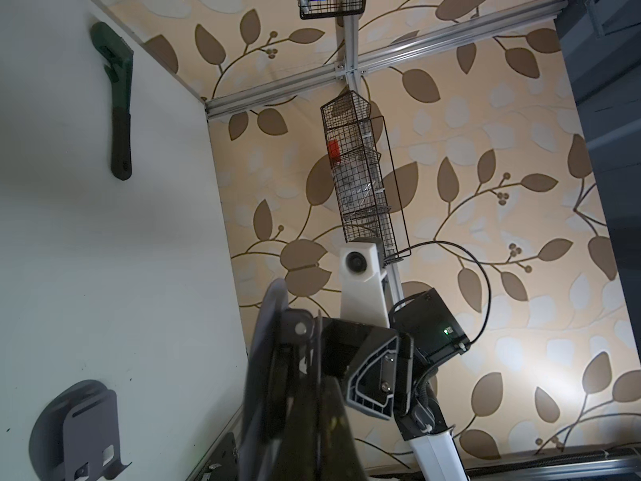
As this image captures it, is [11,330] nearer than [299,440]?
No

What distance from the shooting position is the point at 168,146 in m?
0.525

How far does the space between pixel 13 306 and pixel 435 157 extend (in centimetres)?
80.1

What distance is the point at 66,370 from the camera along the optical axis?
281 millimetres

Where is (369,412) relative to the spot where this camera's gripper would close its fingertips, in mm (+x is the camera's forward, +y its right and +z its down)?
(129, 42, 84)

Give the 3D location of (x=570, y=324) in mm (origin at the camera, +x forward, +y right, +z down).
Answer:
(664, 615, 192)

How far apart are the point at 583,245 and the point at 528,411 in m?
0.408

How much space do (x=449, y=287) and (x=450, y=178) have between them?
0.876ft

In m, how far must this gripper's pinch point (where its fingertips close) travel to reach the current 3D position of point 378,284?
0.178

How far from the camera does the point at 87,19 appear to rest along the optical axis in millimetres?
398

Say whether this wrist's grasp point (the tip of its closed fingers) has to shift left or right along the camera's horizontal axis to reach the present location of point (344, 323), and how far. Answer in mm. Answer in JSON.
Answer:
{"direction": "right", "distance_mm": 24}

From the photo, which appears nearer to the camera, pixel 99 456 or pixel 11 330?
pixel 11 330

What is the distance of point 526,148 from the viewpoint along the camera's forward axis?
0.691m

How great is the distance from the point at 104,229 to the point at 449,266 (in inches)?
28.30

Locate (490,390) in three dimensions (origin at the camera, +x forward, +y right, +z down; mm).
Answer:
(680, 429, 354)

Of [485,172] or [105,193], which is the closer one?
[105,193]

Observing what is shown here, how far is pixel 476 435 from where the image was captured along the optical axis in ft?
2.231

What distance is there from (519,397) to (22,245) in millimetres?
961

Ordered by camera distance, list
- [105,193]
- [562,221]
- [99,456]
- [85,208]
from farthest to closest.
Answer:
[562,221] → [105,193] → [85,208] → [99,456]

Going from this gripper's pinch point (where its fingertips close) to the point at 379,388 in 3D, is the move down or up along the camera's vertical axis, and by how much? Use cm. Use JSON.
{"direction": "down", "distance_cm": 7.1}

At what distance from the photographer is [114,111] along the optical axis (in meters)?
0.405

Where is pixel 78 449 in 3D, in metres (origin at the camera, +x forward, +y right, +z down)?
(0.263, -0.239, 0.193)

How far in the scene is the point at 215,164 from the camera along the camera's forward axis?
2.624 feet

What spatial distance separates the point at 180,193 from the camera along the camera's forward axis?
539mm

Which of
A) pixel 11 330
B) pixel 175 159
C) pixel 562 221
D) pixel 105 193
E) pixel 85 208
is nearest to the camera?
pixel 11 330

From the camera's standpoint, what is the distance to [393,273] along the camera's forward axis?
695mm

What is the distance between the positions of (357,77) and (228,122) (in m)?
0.392
